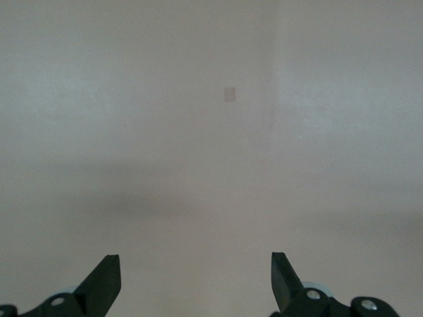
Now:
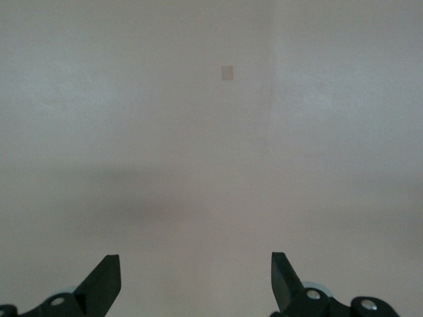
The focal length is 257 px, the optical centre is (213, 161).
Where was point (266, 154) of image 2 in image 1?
[265, 175]
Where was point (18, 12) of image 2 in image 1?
[24, 30]
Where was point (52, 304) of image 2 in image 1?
on the gripper
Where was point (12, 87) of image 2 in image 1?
[15, 102]
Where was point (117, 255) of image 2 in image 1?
on the gripper
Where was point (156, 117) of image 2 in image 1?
[158, 136]
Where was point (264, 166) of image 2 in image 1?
[263, 186]
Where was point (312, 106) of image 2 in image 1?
[312, 129]
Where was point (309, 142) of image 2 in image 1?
[308, 164]
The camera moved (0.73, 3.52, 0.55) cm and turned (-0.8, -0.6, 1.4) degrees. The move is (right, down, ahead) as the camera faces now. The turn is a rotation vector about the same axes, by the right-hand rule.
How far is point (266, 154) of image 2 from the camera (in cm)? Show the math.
Match in image 1: (265, 175)
Lens distortion: small
Without the rotation = (265, 175) rotated by (0.8, 0.6, -1.4) degrees = (268, 170)
Disparity in y = 170 - 154 = 16 px
Pixels from centre = 170 - 161 = 9 px
Depth = (focal length * move down - pixels from centre * move ahead) / disparity = (257 * 3.52 - 9 * 0.55) / 16 = (904.64 - 4.95) / 16 = 899.69 / 16 = 56.2 cm
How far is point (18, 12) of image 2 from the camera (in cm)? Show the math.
Match in image 1: (24, 30)
Lens distortion: small
Without the rotation = (24, 30) rotated by (0.8, 0.6, -1.4) degrees = (24, 31)
Disparity in y = 31 - 12 = 19 px
Pixels from centre = 31 - 161 = -130 px
Depth = (focal length * move down - pixels from centre * move ahead) / disparity = (257 * 3.52 - (-130) * 0.55) / 19 = (904.64 - (-71.5)) / 19 = 976.14 / 19 = 51.4 cm
